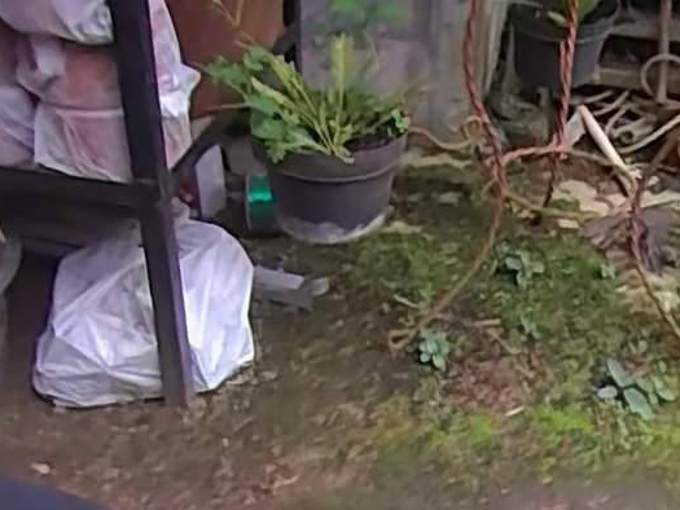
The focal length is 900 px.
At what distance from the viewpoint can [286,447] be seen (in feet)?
3.650

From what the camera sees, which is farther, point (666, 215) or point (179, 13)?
point (666, 215)

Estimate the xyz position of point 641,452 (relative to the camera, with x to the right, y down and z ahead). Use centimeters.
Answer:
(37.4, 24.5, 110.2)

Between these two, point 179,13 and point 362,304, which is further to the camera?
point 362,304

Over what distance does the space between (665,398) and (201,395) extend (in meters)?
0.613

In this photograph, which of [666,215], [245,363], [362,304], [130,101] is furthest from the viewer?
[666,215]

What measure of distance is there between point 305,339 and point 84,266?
31.7cm

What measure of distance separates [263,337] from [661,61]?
102.0 centimetres

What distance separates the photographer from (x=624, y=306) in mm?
1362

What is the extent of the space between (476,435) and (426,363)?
0.493ft

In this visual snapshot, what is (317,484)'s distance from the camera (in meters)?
1.083

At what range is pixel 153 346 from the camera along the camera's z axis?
3.690 ft

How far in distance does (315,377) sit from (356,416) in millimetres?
92

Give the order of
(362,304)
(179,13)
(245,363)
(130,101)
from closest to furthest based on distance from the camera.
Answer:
(130,101) → (179,13) → (245,363) → (362,304)

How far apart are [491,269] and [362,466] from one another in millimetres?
471

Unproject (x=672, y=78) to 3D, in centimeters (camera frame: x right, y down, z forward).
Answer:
(67.2, -35.7, 179.0)

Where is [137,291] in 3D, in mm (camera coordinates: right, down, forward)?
(-253, 46, 1147)

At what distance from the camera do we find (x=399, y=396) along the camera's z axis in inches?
47.24

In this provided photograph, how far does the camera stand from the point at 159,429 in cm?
117.1

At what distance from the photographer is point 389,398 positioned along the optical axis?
3.928 ft

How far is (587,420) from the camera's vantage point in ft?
3.764

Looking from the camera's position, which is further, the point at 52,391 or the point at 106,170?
the point at 52,391

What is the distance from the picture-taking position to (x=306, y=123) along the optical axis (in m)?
0.914
